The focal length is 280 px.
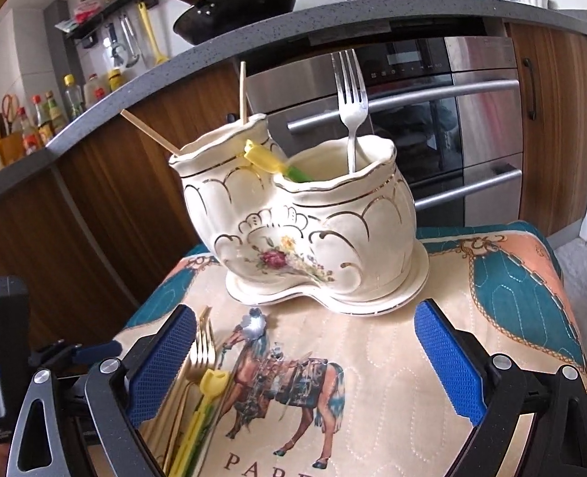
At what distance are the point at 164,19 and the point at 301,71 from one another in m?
0.789

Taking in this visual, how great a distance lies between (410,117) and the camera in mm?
453

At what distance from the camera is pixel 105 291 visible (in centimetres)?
55.5

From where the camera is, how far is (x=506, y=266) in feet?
0.591

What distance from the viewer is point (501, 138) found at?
1.536ft

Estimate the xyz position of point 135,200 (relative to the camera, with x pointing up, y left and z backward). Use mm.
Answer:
(76, 328, -510)

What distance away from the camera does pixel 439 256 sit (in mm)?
223

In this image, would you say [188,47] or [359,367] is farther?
[188,47]

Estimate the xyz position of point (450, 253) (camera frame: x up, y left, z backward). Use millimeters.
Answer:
(-15, -139, -219)

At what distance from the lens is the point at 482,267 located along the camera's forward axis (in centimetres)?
19.2

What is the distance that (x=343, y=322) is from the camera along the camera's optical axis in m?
0.207

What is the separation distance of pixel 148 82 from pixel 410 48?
46.4 cm

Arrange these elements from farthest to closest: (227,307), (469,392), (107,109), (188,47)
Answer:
(188,47) > (107,109) > (227,307) > (469,392)

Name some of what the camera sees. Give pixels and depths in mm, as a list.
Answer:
- steel fork [351,106]: 184 mm

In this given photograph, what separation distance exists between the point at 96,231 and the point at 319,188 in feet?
2.043

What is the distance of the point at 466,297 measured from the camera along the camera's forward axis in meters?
0.178

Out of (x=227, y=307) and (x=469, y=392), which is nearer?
(x=469, y=392)

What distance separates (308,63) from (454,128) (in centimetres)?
31.4
